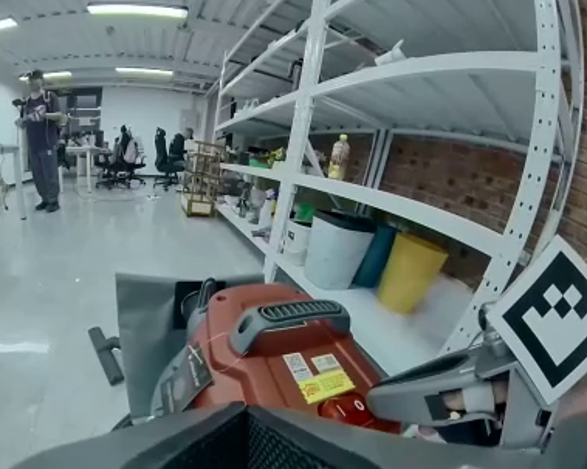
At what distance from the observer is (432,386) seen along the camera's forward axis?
5.26 inches

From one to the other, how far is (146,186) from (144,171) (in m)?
1.33

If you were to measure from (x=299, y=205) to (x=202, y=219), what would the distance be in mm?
1155

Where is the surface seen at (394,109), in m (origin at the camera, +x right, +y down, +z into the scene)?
(0.471, -0.588, 1.073)

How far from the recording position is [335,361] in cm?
22.5

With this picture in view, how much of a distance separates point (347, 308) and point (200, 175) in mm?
2484

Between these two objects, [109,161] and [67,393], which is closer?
[67,393]

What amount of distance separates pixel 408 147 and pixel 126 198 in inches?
132.99

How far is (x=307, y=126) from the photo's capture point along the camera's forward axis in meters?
1.14

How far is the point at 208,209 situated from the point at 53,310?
79.27 inches

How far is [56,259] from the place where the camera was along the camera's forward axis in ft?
3.22

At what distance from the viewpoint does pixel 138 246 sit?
1404mm

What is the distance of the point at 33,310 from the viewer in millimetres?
561

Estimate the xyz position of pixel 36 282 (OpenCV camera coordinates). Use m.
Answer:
(-1.264, 0.157, 0.727)

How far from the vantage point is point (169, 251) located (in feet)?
4.72

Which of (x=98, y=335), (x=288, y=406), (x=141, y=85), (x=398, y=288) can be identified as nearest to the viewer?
(x=288, y=406)

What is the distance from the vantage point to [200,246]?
5.357ft

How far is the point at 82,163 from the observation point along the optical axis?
359.8 cm

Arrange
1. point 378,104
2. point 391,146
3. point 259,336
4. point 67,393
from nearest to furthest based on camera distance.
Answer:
point 259,336
point 67,393
point 378,104
point 391,146

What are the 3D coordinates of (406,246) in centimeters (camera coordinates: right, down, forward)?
(42.2, 3.3, 87.5)

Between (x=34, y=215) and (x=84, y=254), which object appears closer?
(x=84, y=254)

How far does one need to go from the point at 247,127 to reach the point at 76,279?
2.06m

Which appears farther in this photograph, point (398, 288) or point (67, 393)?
point (398, 288)
